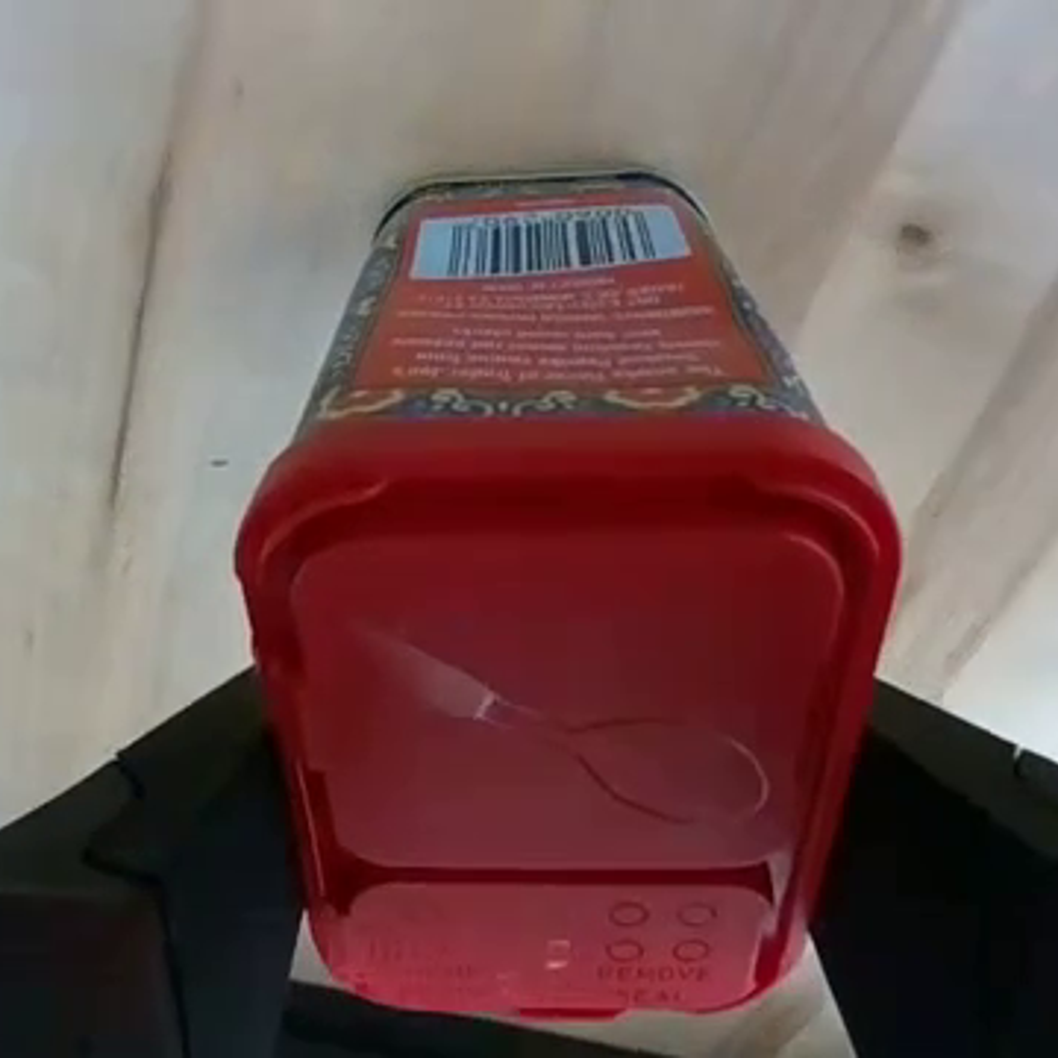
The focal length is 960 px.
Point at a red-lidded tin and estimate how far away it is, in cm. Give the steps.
Pixel: (559, 636)
Endpoints: (246, 610), (898, 583)
Apparent size = sqrt((898 - 246)^2 + (610 - 583)^2) = 653 px
Real size: about 4.6 cm
Distance = focal length * real size / apparent size = 960 * 4.6 / 653 = 6.8 cm
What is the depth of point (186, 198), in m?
0.134
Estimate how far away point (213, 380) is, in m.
0.149
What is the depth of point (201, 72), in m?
0.126
